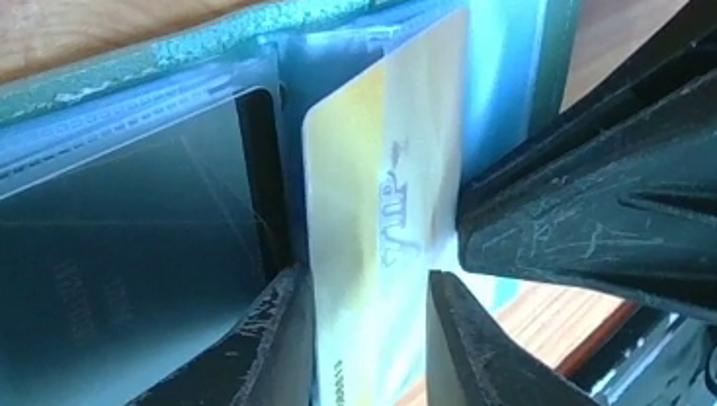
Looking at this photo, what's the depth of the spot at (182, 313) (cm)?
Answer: That's 14.0 cm.
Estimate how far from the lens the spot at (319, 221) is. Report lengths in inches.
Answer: I'd say 5.8 in.
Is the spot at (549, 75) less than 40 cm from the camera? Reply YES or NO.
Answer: YES
